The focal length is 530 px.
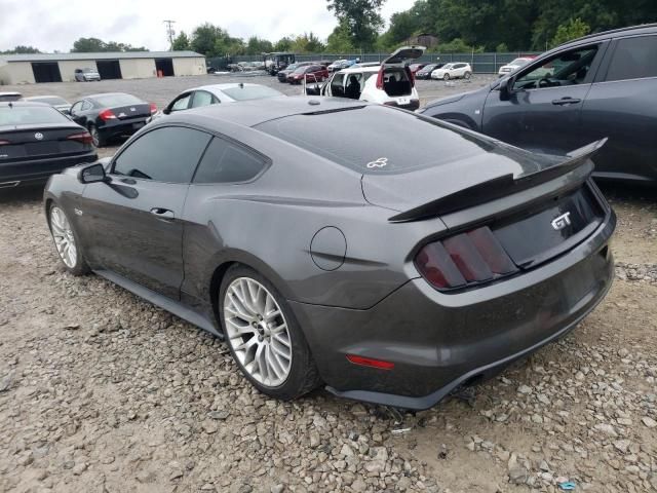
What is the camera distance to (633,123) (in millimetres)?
4805

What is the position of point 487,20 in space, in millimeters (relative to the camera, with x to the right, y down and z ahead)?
(19391, -27675, 65250)

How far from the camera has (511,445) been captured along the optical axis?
234 cm

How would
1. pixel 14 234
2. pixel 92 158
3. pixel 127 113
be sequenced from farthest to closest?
1. pixel 127 113
2. pixel 92 158
3. pixel 14 234

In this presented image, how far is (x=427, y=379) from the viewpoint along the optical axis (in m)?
2.13

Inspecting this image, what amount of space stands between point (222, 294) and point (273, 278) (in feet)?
1.78

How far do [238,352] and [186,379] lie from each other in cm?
41

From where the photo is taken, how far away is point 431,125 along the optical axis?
3193 millimetres

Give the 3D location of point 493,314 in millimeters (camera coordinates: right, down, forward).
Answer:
(651, 270, 2109)

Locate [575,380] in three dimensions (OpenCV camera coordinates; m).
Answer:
(1.26, 0.68, 2.73)

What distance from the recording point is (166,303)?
132 inches

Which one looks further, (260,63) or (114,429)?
(260,63)

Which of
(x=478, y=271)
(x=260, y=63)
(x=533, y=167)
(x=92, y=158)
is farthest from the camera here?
(x=260, y=63)

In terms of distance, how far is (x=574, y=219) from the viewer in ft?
8.37

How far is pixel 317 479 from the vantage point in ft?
7.41

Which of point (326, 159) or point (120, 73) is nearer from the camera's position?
point (326, 159)

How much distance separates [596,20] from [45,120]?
57024 mm

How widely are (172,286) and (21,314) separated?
1.59 m

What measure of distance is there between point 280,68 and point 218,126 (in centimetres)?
5619

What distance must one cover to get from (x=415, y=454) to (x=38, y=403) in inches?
79.8

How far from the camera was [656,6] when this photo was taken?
50.8 m

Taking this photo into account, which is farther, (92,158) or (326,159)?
(92,158)

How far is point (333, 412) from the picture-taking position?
266 cm
